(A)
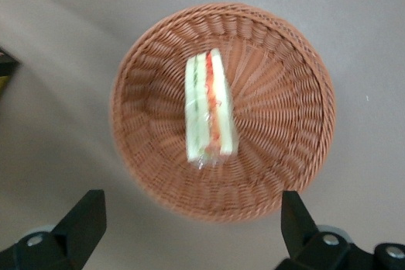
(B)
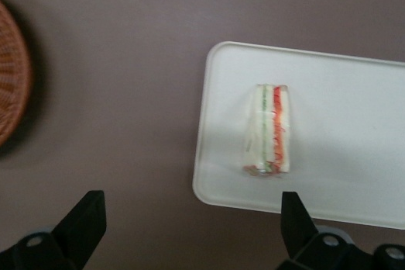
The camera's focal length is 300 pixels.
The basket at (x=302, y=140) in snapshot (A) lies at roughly 16.4 inches from the camera.
